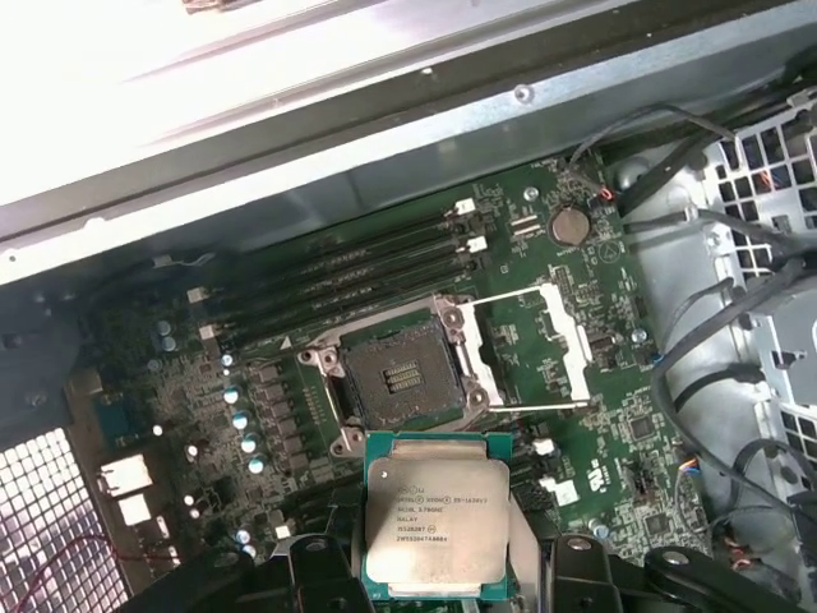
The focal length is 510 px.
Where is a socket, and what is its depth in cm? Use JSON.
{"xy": [397, 374], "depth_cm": 28.3}
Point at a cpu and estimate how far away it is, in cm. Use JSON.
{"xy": [437, 519], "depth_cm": 14.7}
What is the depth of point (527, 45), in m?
0.130
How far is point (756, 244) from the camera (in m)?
0.275
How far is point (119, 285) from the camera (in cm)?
24.5
